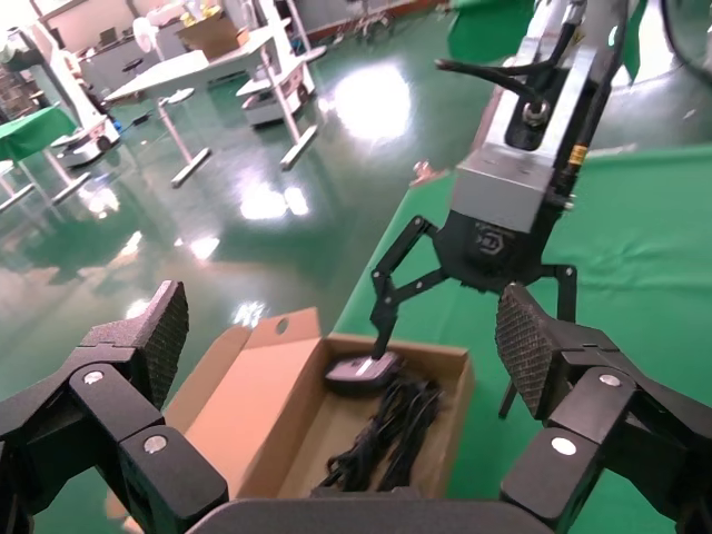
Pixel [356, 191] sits 254.7 cm from the camera.
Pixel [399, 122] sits 303.5 cm from the camera.
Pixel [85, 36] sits 526.2 cm from the camera.
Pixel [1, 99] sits 450.9 cm from the camera.
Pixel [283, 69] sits 355.2 cm from the camera.
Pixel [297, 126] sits 356.0 cm from the camera.
